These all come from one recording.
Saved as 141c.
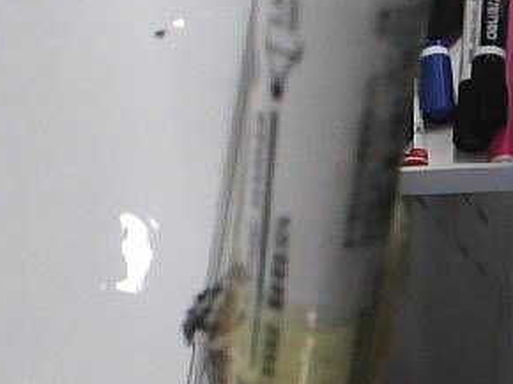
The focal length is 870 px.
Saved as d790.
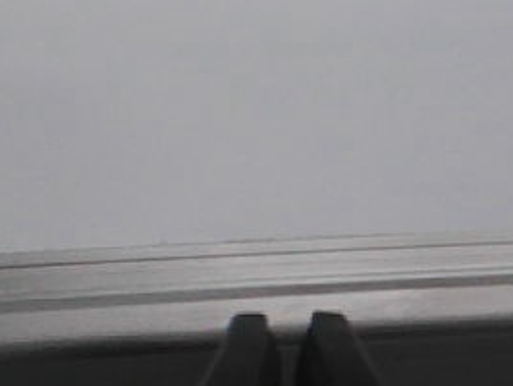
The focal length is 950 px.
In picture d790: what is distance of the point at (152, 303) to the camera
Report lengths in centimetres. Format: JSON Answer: {"answer_cm": 18.6}
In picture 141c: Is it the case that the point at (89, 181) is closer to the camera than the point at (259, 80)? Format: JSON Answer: {"answer": false}
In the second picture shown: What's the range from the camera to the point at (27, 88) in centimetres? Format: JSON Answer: {"answer_cm": 19.3}
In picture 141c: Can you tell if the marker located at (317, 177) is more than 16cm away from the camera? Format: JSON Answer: {"answer": false}
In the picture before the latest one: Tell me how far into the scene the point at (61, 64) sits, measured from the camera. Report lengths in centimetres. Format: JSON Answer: {"answer_cm": 23.2}
